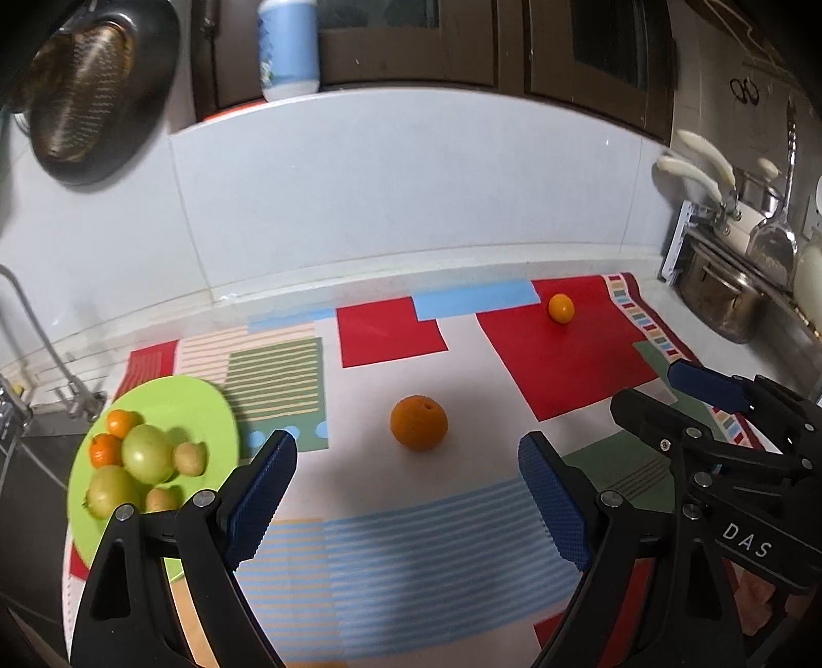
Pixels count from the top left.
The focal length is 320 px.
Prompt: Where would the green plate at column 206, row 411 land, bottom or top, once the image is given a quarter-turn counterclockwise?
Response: bottom

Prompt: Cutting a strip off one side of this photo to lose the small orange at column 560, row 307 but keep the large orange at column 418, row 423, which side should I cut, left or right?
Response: right

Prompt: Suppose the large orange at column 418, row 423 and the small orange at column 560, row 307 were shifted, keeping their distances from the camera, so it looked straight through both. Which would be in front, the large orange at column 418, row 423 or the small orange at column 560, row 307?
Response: the large orange

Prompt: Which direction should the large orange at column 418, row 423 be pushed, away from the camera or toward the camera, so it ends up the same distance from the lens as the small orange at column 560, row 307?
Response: away from the camera

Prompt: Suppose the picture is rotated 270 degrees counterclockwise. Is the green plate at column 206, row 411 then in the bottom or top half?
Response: top

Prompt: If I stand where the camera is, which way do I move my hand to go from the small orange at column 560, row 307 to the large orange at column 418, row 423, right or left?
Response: left

